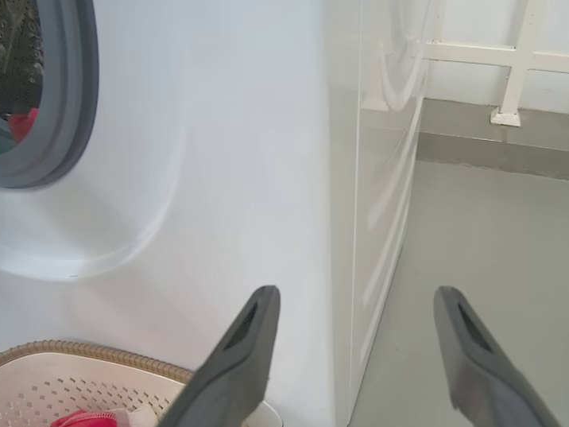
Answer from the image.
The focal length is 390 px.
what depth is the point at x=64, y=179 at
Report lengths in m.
0.322 m.
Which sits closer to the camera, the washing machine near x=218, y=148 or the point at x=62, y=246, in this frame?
The washing machine near x=218, y=148.
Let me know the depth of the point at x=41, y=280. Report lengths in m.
0.384 m.
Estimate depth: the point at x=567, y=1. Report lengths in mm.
925 mm.
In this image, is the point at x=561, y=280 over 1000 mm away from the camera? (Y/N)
N.
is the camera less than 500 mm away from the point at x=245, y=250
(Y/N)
Y.
